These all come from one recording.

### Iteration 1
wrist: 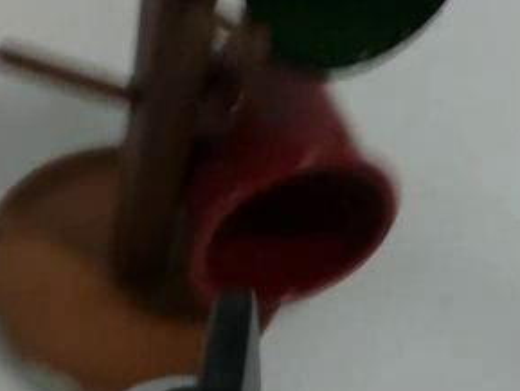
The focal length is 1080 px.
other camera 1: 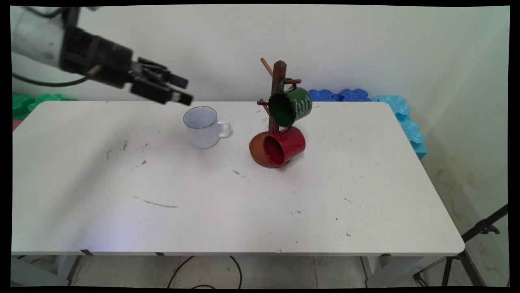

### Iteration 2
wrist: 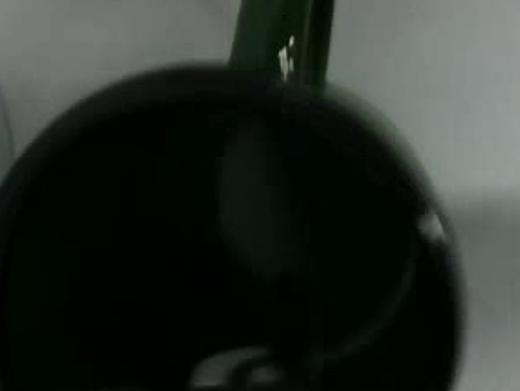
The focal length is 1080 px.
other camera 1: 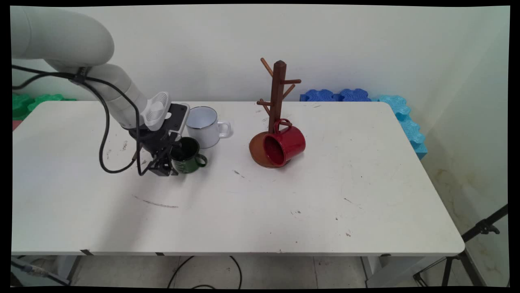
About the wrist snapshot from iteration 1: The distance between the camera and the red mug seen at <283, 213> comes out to 550 mm.
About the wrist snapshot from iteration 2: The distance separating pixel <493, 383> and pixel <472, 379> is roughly 5 mm.
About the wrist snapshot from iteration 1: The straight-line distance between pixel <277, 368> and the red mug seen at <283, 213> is 78 mm.
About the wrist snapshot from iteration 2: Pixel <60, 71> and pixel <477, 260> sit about 110 mm from each other.
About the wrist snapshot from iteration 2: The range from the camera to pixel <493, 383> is 262 mm.
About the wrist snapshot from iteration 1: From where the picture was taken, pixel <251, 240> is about 537 mm away.
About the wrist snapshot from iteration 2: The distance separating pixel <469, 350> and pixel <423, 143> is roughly 52 mm.
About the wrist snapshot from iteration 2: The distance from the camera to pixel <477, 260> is 256 mm.
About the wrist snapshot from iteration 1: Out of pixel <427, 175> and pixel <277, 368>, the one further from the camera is pixel <427, 175>.
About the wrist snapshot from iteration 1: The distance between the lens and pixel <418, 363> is 553 mm.
